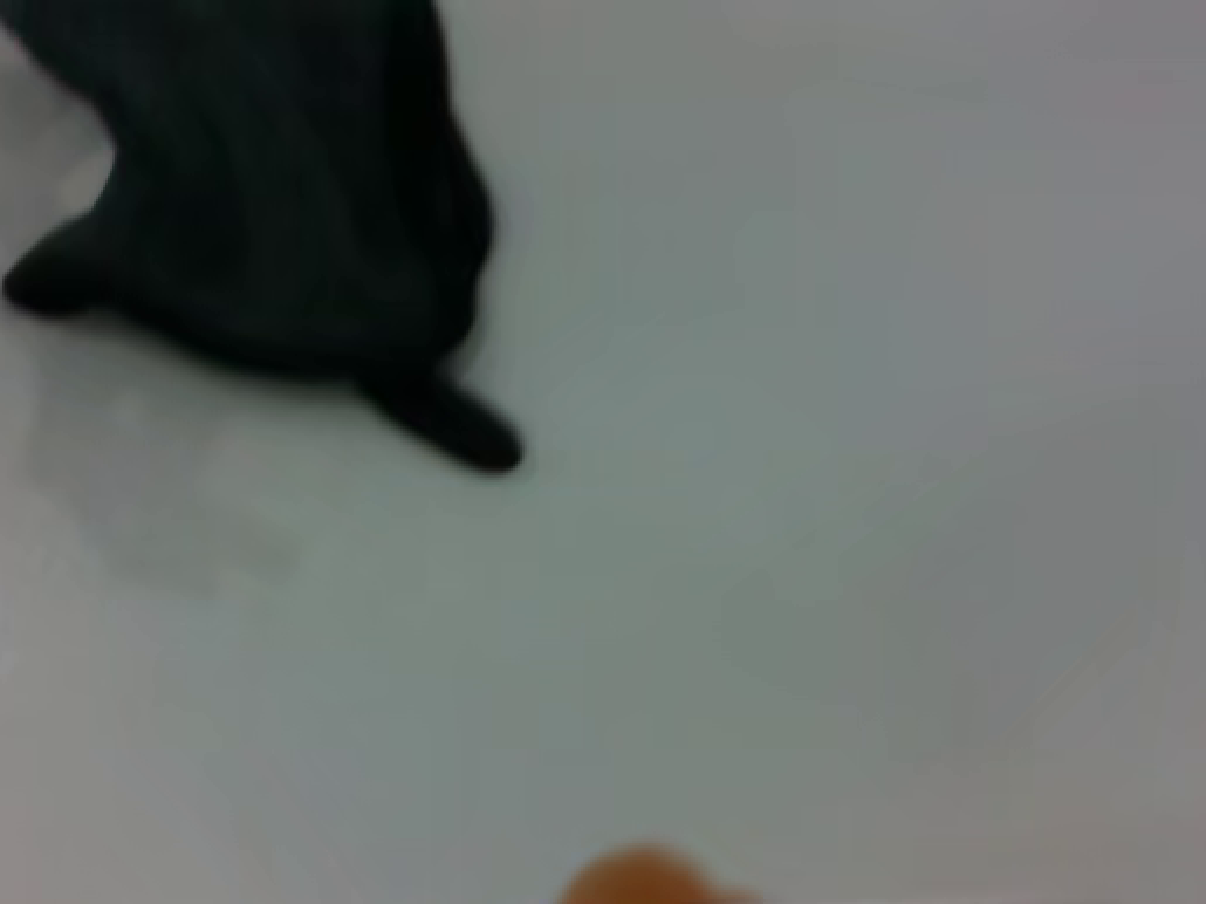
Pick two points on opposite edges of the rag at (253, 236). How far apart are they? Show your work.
True span ≈ 9.5 cm
Opposite edges: (48, 236), (490, 236)
Apparent span = 490 - 48 = 442 px
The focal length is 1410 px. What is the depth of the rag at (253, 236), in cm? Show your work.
Depth = focal length * true span / apparent span = 1410 * 9.5 / 442 = 30.3 cm
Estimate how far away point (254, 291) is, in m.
0.30
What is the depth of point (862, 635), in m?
0.28
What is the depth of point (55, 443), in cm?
30.4
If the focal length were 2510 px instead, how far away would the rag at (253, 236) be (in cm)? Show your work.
Depth = focal length * true span / apparent span = 2510 * 9.5 / 442 = 53.9 cm
